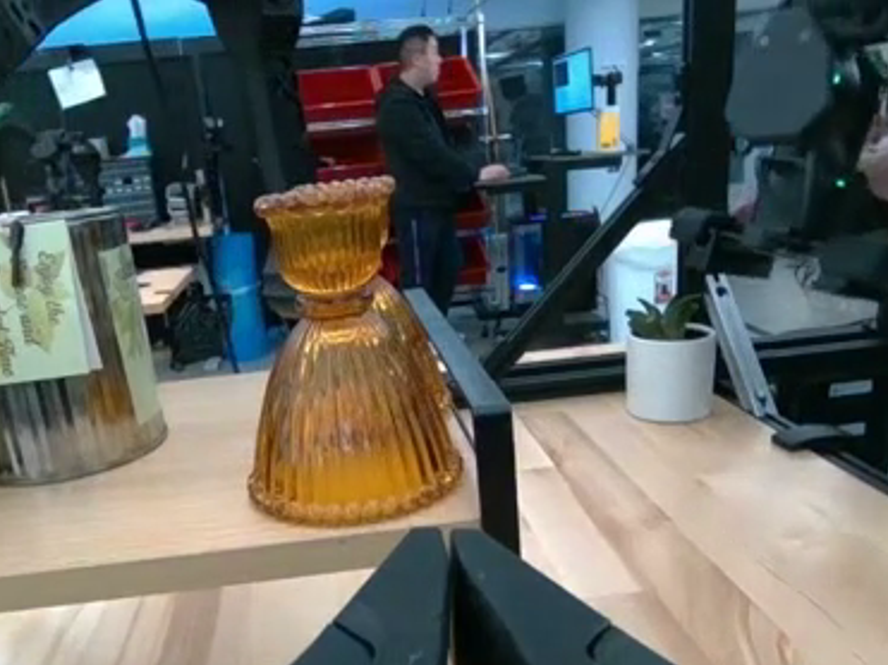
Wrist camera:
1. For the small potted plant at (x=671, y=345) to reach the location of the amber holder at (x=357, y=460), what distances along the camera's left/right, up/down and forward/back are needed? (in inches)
left: 10.2, down: 3.3 and back: 17.5
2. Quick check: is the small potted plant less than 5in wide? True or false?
True.
